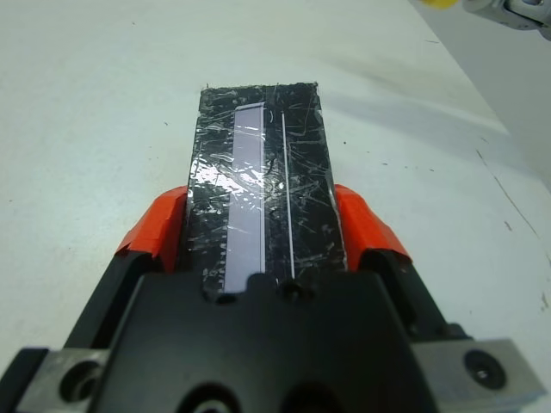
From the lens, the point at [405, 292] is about 7 centimeters away.
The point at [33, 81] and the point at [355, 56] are 31 centimeters apart.
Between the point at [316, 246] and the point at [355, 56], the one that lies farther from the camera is the point at [355, 56].
